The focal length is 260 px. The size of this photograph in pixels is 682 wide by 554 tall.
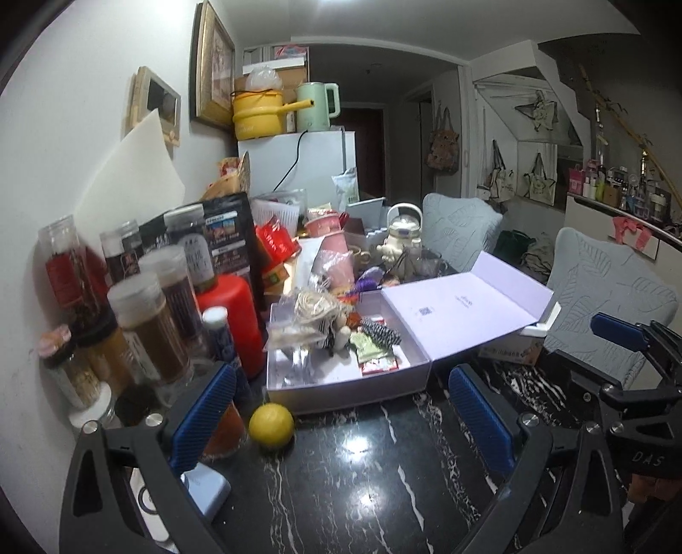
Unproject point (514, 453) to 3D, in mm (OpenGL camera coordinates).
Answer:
(53, -50, -54)

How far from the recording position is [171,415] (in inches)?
2.63

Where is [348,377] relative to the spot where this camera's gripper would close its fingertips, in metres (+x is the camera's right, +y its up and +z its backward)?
(0.014, -0.103, -0.258)

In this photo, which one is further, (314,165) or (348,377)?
(314,165)

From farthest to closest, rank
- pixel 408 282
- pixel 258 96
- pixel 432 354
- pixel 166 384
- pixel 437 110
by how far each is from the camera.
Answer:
1. pixel 437 110
2. pixel 258 96
3. pixel 408 282
4. pixel 432 354
5. pixel 166 384

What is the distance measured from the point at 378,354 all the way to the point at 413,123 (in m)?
3.451

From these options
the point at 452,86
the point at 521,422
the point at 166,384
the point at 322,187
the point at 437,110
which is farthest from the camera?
the point at 437,110

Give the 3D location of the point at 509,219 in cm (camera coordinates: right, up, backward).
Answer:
(155.9, 63.2, -197.6)

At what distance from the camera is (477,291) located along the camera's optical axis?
46.7cm

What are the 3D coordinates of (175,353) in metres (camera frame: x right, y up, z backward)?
(-0.165, -0.066, -0.219)

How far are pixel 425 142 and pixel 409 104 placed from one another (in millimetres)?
674

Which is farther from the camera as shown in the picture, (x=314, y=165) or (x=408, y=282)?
(x=314, y=165)

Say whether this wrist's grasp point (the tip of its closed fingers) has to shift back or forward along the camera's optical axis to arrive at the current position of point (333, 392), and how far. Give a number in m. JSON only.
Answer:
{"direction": "forward", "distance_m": 0.188}

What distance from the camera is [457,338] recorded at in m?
0.359

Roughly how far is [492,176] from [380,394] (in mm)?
2157

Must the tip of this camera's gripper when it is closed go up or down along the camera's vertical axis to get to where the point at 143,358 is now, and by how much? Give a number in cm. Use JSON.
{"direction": "down", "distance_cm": 3.3}

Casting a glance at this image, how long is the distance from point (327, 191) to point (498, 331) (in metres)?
0.941

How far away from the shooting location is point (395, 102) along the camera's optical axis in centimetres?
301.1

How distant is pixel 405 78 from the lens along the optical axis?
6.588ft

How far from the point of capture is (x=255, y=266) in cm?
47.5

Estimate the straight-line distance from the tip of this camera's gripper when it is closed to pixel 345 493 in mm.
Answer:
213

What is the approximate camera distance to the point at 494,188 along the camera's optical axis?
1782 mm

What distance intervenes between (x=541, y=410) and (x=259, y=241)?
0.564m

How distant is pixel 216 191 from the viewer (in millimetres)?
424

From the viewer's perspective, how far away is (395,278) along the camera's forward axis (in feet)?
2.004

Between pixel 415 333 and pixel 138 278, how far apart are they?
1.228 ft

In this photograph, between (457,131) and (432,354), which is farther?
(457,131)
